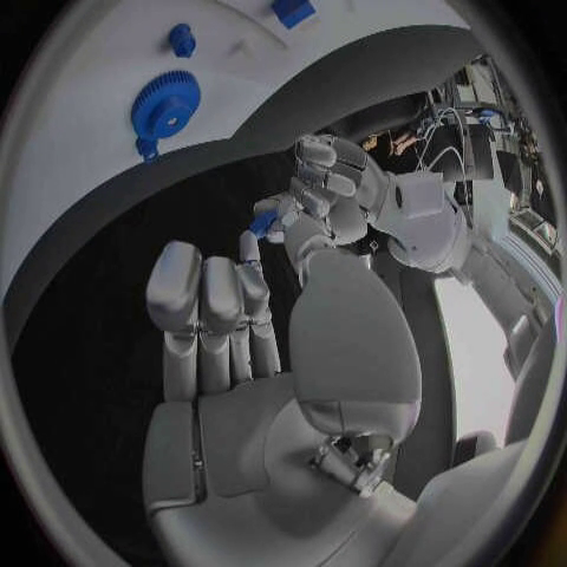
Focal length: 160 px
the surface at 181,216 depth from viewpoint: 20.7 in.
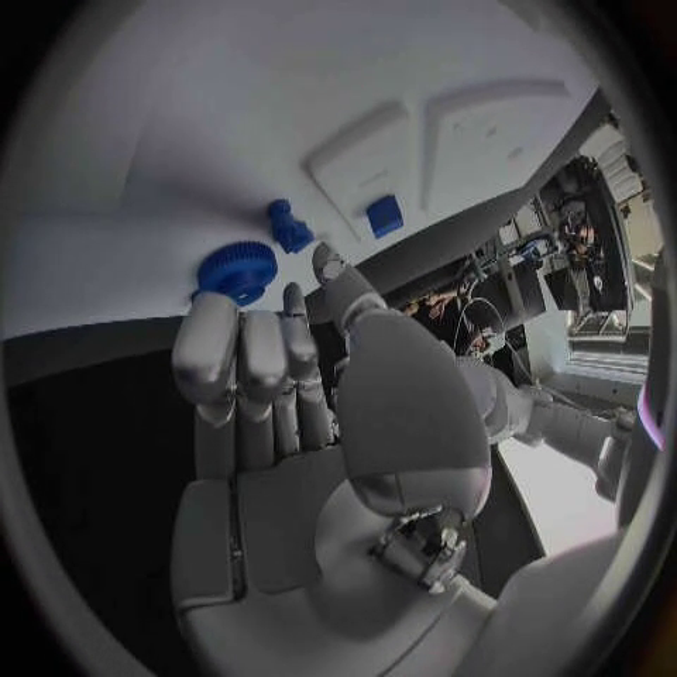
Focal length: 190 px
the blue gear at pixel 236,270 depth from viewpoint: 4.4 in.
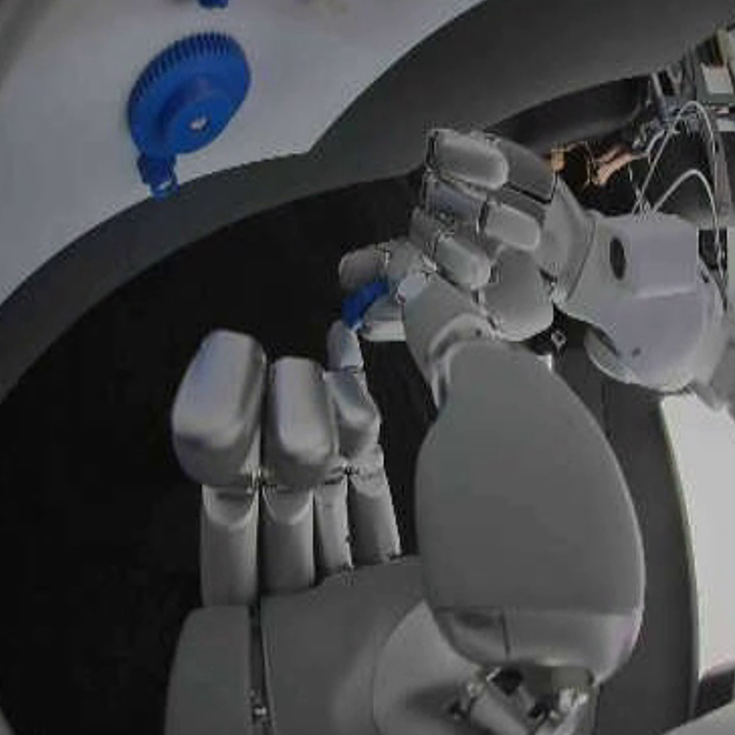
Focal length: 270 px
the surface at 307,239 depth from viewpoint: 29.0 in.
